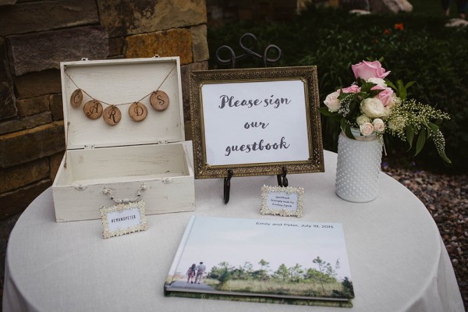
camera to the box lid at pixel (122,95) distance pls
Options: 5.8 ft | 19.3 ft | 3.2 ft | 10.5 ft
5.8 ft
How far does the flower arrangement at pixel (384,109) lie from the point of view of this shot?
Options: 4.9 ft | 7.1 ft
4.9 ft
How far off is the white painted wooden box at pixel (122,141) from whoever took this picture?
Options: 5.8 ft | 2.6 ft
5.8 ft
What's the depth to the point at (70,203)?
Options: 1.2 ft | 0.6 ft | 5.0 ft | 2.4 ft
5.0 ft
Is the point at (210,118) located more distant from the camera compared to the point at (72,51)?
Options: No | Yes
No
